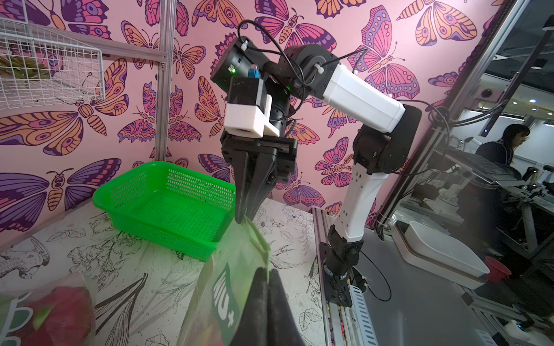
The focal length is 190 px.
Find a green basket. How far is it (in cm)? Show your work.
Location: (172, 206)
Endpoints: (150, 241), (178, 165)
Span in pixels = sqrt((178 - 150)^2 + (241 - 165)^2) = 81 px
True span ≈ 25.6 cm
Depth = focal length * true span / span in pixels = 190 * 25.6 / 81 = 60.0 cm
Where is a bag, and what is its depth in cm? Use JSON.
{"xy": [47, 316], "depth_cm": 26.4}
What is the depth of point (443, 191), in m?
1.16
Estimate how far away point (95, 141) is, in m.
0.58
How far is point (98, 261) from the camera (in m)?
0.44
